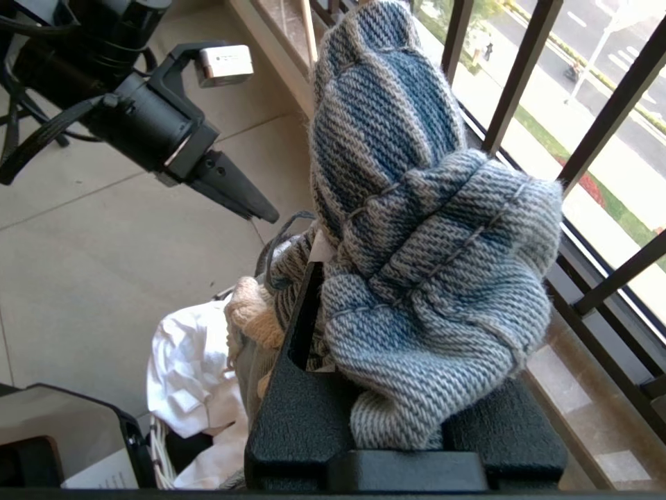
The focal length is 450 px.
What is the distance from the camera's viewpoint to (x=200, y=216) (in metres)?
1.16

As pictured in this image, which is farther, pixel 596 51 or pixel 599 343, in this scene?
pixel 599 343

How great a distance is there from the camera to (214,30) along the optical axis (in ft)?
4.94

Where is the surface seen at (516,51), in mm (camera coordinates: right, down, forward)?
(236, -255, 571)

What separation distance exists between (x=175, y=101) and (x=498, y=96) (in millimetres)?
480

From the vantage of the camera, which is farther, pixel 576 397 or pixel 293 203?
pixel 293 203

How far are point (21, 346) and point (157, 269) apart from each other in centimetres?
33.2

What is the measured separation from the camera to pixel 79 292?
1066 mm

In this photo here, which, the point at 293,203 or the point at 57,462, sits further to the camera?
the point at 293,203

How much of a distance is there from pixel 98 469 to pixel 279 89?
109.8 centimetres

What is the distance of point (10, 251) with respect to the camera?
112.6 cm

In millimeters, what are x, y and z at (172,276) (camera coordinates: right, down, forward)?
(-384, 64, 1079)

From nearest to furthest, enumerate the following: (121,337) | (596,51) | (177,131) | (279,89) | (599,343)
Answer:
(177,131) → (596,51) → (599,343) → (121,337) → (279,89)

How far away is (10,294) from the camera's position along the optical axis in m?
1.07

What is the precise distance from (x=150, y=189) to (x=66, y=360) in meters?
0.47

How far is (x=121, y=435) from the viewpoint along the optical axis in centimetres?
65.1

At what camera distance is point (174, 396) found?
0.59 meters

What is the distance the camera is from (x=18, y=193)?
47.84 inches

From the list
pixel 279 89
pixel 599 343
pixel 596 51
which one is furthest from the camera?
pixel 279 89

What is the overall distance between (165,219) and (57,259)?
275 millimetres

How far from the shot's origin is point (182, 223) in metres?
1.15

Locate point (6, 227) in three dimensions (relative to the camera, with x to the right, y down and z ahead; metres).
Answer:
(-0.843, -0.058, 1.161)

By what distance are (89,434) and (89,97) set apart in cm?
52.8
